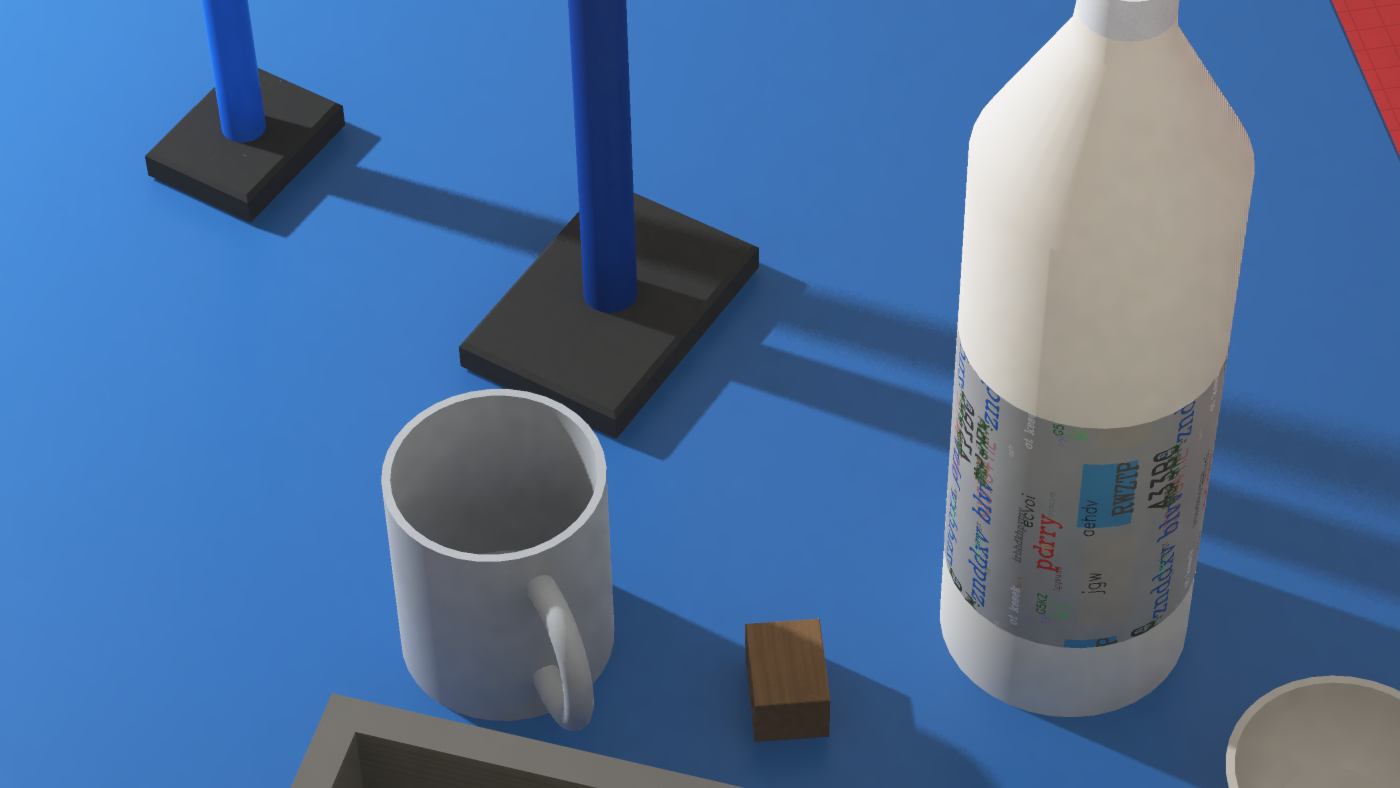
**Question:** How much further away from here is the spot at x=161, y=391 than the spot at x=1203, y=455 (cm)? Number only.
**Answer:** 18

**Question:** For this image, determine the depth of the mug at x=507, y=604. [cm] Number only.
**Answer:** 120

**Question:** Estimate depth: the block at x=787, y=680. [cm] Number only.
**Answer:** 124

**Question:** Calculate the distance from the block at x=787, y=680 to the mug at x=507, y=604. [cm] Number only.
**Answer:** 10

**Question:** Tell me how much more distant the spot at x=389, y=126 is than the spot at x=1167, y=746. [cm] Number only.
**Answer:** 21

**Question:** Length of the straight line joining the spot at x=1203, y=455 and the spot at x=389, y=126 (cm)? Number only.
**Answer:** 42

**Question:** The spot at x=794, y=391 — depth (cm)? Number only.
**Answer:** 135

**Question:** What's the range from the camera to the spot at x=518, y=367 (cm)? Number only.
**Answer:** 134

